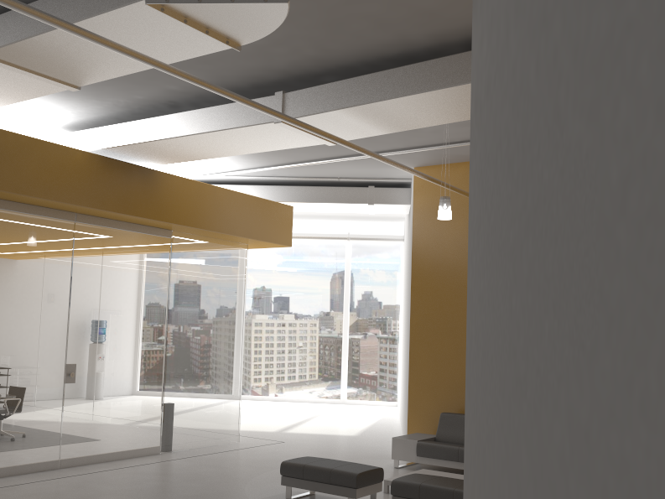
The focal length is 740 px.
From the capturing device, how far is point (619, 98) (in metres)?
1.28

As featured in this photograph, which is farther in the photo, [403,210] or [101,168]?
[403,210]

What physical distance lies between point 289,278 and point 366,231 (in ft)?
8.16

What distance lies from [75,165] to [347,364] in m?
11.7

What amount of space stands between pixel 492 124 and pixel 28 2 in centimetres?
489

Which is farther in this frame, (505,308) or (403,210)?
(403,210)

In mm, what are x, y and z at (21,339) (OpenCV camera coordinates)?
(-3785, 1091, 8953)

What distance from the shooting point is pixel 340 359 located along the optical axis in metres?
19.6

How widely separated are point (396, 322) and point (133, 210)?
10.9m

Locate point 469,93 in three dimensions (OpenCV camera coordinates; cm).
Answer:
(125, -142, 686)

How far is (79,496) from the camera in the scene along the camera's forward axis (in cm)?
786

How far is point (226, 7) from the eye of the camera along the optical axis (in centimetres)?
532

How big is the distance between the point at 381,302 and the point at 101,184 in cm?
1132

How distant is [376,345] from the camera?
19555 mm

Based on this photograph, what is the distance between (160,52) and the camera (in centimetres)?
620

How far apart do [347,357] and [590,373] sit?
18347 mm

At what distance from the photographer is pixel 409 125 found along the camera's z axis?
7.86 metres

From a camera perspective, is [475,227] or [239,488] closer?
[475,227]

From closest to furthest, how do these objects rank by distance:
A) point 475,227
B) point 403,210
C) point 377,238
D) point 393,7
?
point 475,227
point 393,7
point 403,210
point 377,238

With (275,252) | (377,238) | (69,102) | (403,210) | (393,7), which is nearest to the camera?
(393,7)

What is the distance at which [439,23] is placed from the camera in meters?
6.43

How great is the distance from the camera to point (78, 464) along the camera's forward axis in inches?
376

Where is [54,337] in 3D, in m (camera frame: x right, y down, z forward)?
(-3.53, 1.12, 9.33)
